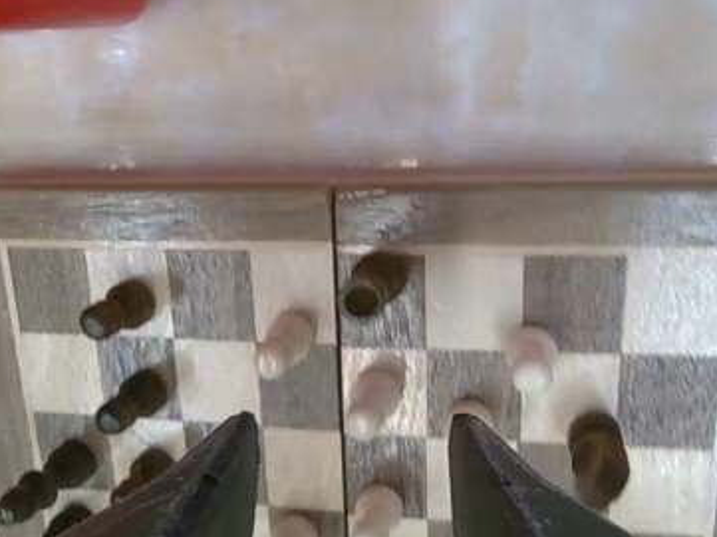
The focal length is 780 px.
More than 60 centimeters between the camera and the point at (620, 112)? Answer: no
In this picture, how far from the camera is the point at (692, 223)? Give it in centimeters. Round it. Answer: In camera coordinates, the point at (692, 223) has a depth of 22 centimeters.
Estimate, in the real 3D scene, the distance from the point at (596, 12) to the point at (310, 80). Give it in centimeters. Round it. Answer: In the real scene, the point at (596, 12) and the point at (310, 80) are separated by 9 centimeters, point to point.
